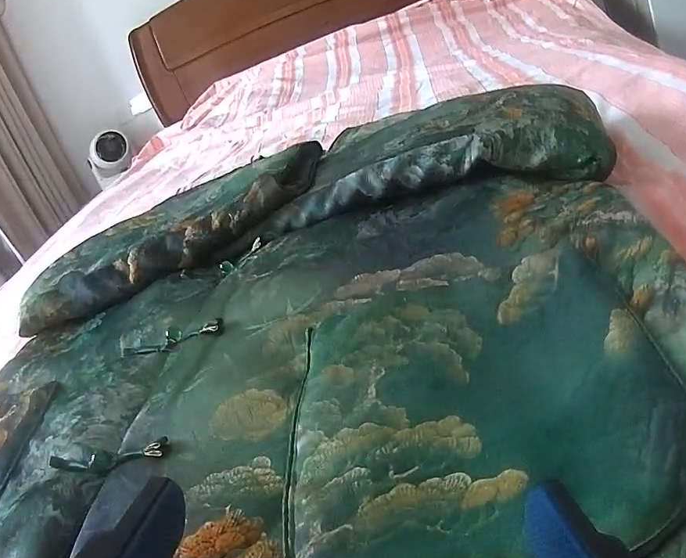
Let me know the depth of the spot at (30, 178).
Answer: Approx. 197.3cm.
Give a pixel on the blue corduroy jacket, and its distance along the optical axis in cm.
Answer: This image doesn't seem to have a blue corduroy jacket in it.
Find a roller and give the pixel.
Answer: No roller in view, so I can't say.
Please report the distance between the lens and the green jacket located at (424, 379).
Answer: Approx. 18.7cm.
